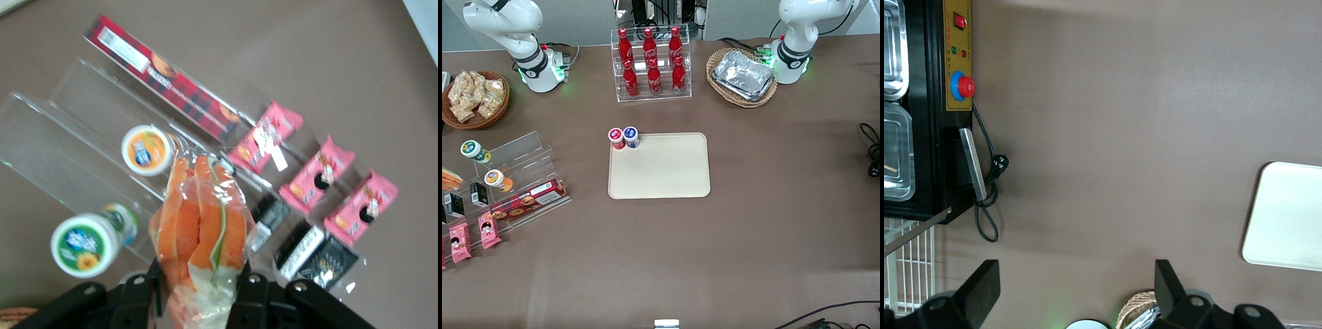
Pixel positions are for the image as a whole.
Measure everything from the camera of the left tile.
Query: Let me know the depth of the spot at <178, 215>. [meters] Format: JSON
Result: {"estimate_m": 0.138}
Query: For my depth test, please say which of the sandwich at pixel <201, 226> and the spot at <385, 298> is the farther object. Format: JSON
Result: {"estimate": "spot at <385, 298>"}
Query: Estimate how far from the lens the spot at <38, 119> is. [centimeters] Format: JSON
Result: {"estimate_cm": 37.2}
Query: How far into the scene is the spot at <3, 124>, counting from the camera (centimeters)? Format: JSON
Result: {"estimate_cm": 35.2}
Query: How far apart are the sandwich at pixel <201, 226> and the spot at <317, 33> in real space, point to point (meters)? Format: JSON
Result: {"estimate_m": 0.463}
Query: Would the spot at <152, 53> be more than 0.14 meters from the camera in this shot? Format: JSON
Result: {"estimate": true}
